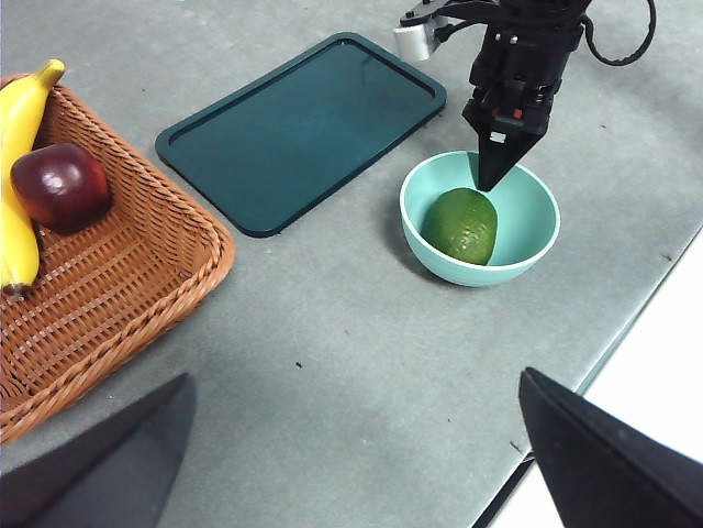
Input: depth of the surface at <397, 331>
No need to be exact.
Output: approx. 379 mm
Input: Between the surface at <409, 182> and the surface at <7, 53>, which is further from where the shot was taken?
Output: the surface at <7, 53>
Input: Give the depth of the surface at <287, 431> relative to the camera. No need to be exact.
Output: approx. 337 mm
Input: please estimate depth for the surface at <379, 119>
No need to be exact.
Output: approx. 503 mm
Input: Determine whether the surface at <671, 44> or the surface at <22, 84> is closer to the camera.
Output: the surface at <22, 84>
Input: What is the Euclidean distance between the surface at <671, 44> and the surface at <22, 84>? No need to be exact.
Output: approx. 679 mm
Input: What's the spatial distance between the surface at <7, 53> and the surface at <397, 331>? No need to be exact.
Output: approx. 539 mm
